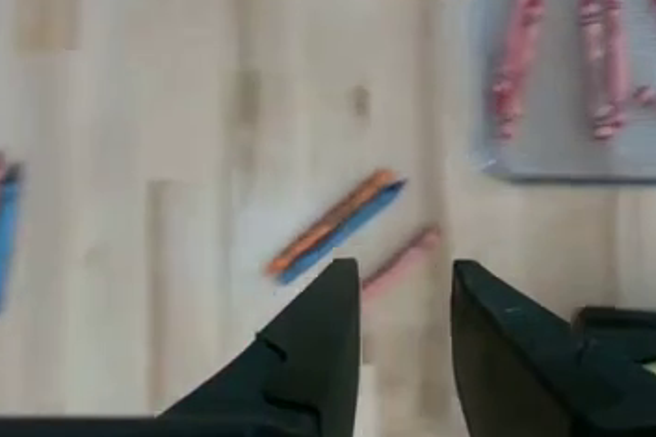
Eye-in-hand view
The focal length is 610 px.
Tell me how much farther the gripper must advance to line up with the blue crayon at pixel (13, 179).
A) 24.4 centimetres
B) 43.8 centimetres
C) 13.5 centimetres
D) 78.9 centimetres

A

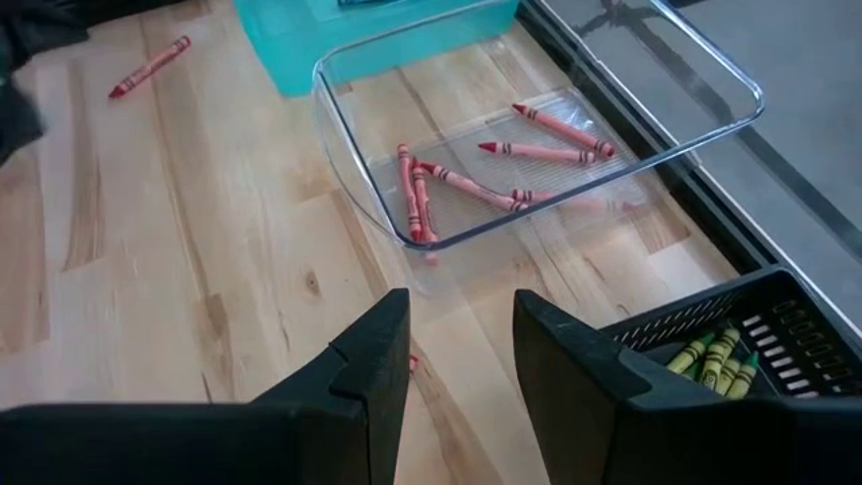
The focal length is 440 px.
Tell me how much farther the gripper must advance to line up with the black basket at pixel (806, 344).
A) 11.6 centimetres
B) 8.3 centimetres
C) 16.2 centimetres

A

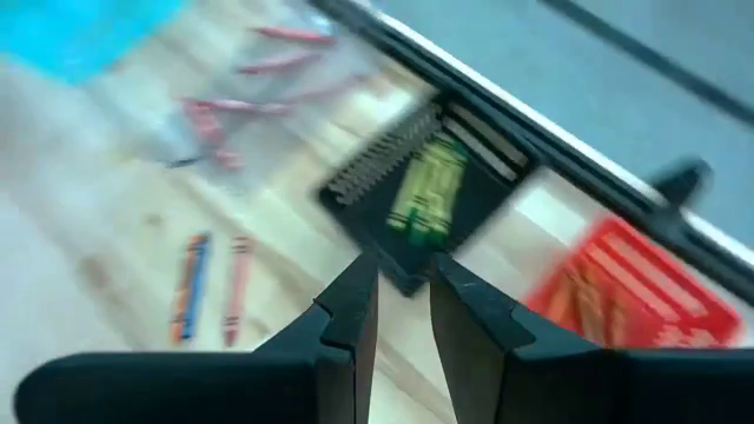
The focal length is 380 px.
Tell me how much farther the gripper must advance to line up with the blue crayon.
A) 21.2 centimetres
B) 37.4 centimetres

A

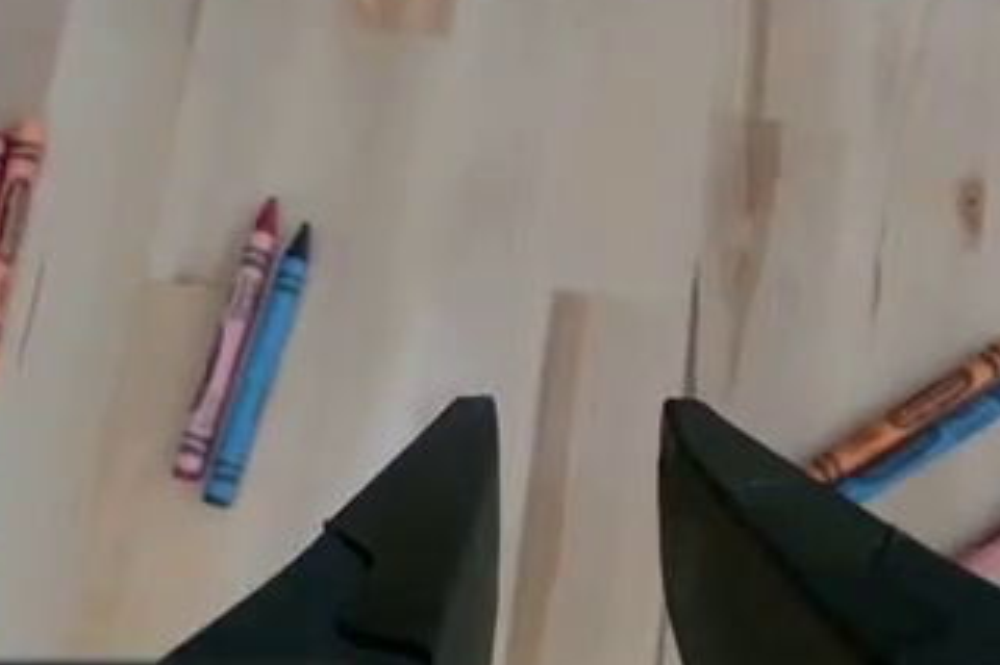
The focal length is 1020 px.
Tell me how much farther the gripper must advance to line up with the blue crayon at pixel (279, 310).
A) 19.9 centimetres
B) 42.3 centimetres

A

